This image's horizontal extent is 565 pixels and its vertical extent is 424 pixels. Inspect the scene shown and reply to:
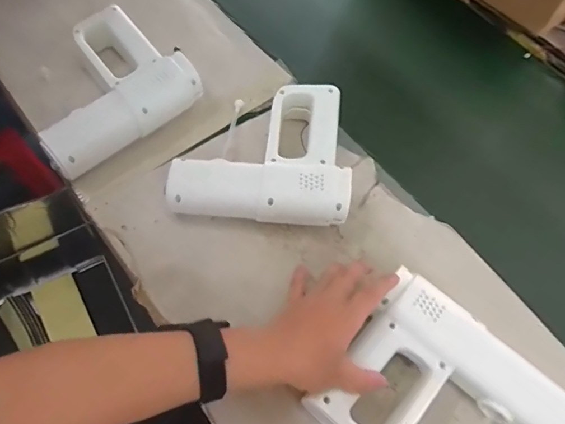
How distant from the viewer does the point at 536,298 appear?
81.8cm

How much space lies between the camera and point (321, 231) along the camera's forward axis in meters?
0.54

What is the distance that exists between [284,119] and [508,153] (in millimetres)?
471

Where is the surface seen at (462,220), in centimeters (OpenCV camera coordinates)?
(34.1, 1.7, 86.3)

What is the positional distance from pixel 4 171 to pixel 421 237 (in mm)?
1123

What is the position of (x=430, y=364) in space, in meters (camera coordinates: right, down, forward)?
(0.146, 0.152, 0.454)

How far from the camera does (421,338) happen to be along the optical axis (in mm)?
459

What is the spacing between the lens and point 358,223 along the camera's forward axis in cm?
55.7

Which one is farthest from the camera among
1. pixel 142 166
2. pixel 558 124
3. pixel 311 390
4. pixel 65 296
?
pixel 65 296

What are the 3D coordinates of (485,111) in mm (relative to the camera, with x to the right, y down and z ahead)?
(365, -183, 818)

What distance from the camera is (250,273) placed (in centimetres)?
51.9

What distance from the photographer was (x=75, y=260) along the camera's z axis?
117.9 cm

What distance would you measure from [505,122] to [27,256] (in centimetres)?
108.2

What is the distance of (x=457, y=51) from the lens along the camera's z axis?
80.4 cm

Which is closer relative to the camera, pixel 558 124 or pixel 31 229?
pixel 558 124

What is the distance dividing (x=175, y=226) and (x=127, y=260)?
0.224ft

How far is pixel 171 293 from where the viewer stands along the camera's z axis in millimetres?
494

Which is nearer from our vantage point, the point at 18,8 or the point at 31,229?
the point at 18,8

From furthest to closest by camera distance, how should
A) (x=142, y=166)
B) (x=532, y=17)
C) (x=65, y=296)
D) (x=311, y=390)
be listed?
(x=65, y=296) > (x=532, y=17) > (x=142, y=166) > (x=311, y=390)

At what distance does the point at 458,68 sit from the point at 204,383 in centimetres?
71.0

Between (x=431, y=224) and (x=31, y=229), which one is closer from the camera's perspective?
(x=431, y=224)

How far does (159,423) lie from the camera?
0.69m

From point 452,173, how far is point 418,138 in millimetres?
93
